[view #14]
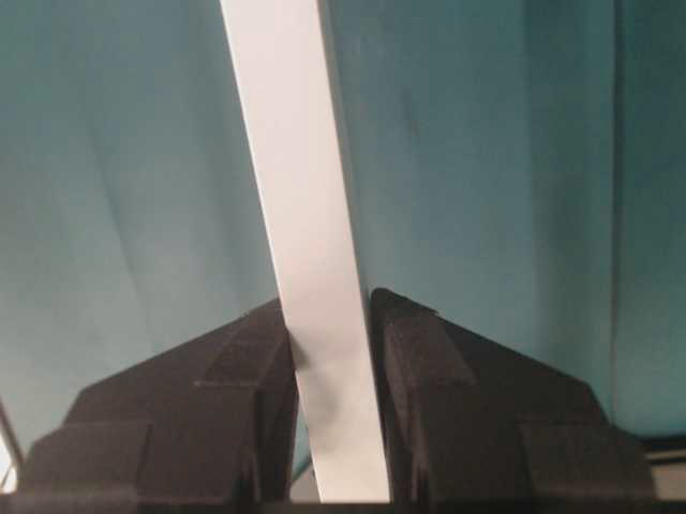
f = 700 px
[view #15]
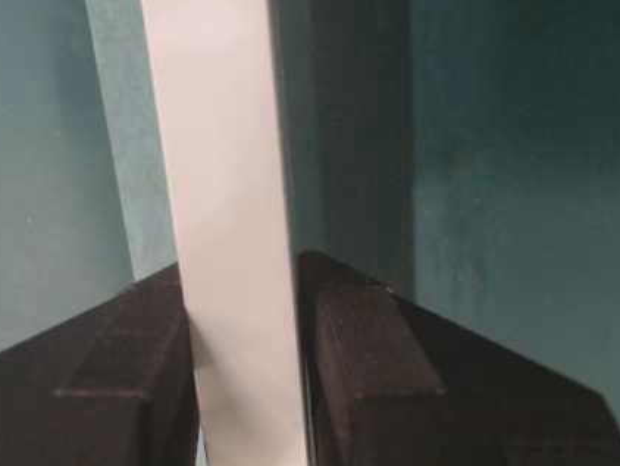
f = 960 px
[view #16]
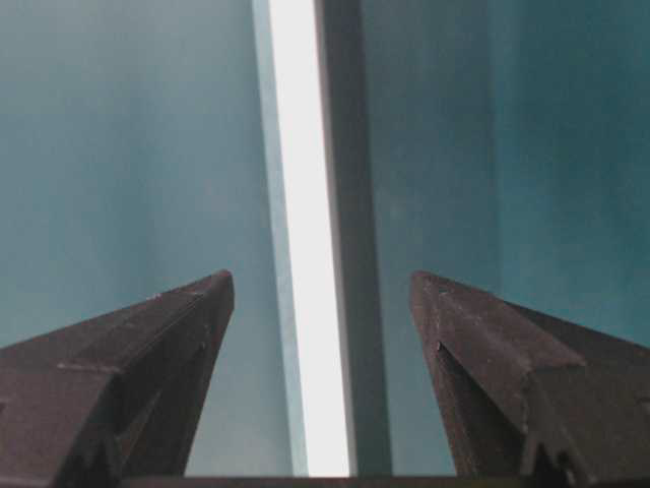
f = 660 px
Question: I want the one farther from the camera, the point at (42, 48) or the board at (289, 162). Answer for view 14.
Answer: The point at (42, 48).

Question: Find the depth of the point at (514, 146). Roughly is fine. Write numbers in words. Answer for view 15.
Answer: One hundred sixty-five millimetres.

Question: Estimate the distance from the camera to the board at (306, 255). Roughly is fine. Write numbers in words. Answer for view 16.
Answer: Two hundred seventy-one millimetres.

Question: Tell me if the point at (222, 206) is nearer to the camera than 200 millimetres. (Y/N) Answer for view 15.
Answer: Y.

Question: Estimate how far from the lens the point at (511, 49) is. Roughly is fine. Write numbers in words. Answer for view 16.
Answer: Two hundred fifty-four millimetres.

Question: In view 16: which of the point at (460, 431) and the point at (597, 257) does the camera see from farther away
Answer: The point at (597, 257).

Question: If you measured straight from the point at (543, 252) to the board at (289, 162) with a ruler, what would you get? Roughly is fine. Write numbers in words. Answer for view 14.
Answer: Three hundred seventy-one millimetres.

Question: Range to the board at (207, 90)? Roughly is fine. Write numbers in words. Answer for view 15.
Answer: One hundred thirteen millimetres.

